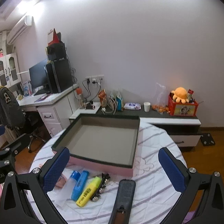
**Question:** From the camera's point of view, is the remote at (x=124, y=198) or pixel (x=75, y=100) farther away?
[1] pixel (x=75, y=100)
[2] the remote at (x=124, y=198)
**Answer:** [1]

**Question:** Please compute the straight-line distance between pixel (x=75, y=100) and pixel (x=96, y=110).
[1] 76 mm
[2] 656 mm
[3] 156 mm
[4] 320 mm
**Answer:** [4]

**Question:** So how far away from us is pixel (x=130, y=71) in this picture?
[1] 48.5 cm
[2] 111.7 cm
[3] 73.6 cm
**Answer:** [2]

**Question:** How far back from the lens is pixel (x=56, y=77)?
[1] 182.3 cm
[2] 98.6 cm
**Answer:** [2]

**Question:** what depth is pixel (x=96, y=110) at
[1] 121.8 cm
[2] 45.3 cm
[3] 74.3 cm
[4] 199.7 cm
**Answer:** [1]

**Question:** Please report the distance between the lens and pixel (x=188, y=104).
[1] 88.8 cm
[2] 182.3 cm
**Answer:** [1]

